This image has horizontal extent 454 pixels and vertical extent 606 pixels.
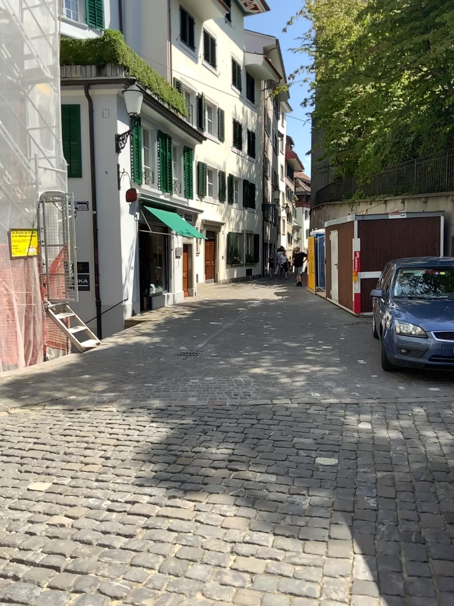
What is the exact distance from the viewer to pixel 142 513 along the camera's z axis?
305cm

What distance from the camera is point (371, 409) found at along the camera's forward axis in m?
5.00

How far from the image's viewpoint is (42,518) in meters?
3.04

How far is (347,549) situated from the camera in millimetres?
2654

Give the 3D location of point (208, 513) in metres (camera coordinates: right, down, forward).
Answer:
(-0.12, 1.28, 3.04)

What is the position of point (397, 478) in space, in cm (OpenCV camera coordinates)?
(117, 122, 348)

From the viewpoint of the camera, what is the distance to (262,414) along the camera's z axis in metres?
4.95

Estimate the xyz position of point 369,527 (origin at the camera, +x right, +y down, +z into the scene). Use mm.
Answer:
(801, 1286, 2857)

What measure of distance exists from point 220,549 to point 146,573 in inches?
16.4

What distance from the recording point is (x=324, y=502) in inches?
125

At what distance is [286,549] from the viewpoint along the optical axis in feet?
8.74

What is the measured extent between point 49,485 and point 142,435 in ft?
3.53

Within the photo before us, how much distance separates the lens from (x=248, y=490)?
3354 mm

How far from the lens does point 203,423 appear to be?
4715 millimetres
